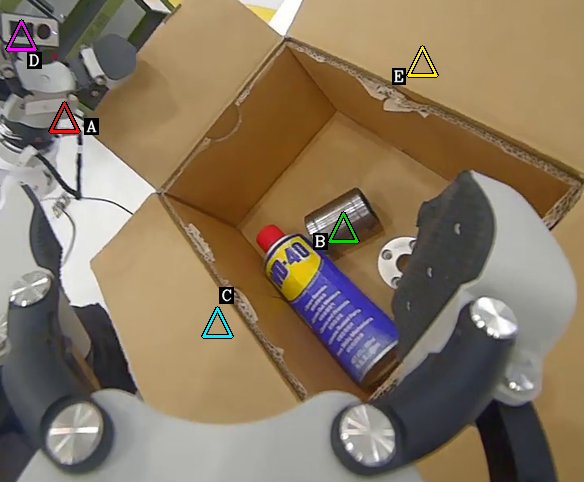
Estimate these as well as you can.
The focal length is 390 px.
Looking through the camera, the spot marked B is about 44 cm away.
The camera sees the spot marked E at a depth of 30 cm.
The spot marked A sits 36 cm from the camera.
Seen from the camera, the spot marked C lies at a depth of 35 cm.
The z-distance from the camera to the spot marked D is 35 cm.
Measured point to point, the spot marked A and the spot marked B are 32 cm apart.
